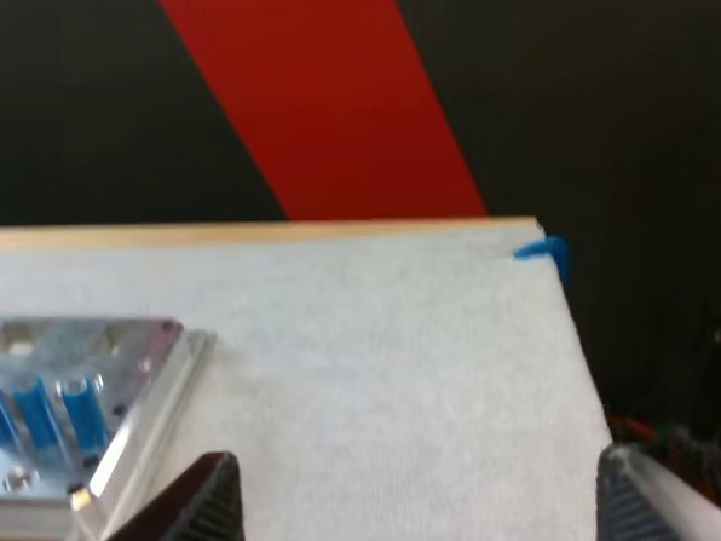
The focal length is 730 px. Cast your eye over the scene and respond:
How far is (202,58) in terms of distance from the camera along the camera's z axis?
3.453 feet

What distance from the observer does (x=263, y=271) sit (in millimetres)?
748

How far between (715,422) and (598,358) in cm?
29.9

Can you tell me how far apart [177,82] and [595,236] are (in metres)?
0.680

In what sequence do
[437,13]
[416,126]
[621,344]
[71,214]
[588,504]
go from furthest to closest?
[621,344], [71,214], [416,126], [437,13], [588,504]

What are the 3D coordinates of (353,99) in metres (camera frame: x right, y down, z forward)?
(-0.009, -0.246, 1.072)

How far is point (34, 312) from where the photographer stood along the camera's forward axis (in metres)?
0.703

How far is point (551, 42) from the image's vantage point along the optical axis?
1.009 m

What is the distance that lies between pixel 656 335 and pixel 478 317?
0.745 metres

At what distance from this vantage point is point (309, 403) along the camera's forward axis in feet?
1.888

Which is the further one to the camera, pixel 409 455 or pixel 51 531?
pixel 409 455

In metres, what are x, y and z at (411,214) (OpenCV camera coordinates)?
(0.082, -0.089, 1.171)

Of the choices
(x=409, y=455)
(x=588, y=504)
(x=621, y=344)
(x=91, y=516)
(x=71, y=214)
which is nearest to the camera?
(x=91, y=516)

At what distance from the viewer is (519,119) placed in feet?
3.520

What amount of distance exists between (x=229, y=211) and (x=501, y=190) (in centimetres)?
43.2

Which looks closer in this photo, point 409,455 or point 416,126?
point 409,455

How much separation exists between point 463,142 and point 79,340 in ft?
2.262

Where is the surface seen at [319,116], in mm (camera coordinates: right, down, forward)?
(-59, -225, 1090)

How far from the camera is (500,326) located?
0.649 m

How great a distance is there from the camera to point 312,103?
3.538 feet

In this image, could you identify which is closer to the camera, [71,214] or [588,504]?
[588,504]

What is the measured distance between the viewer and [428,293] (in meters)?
0.698

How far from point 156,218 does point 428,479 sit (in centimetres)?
82.7
